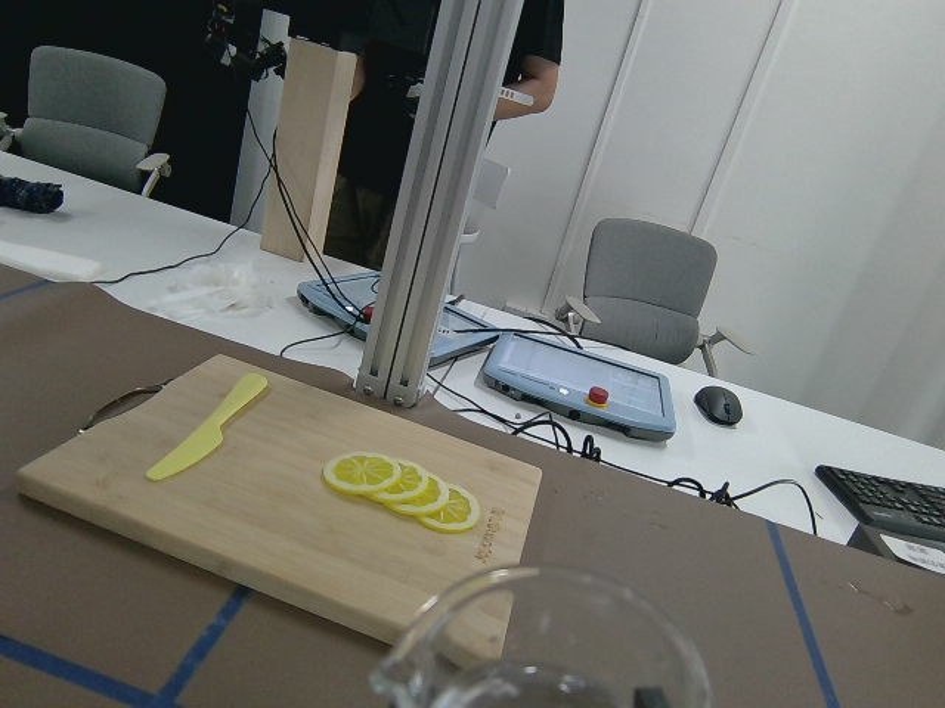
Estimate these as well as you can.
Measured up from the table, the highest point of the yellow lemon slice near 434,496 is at 28mm.
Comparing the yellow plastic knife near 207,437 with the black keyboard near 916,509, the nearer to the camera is the yellow plastic knife.
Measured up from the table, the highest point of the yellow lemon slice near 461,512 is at 23mm.
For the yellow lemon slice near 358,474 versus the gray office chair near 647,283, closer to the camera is the yellow lemon slice.
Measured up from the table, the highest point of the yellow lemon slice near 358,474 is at 31mm.
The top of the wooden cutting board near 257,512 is 20mm above the table.
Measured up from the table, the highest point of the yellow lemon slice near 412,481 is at 30mm.
